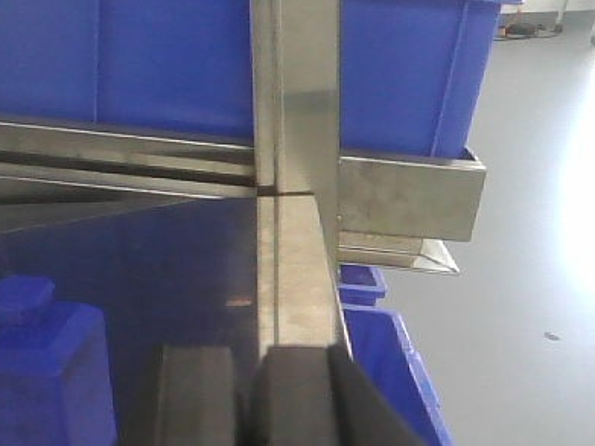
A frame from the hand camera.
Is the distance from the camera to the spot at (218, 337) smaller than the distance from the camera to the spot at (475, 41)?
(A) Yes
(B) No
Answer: A
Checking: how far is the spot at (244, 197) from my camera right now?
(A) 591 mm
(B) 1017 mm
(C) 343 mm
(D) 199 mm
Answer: A
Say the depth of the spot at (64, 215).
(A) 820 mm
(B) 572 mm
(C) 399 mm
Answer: B
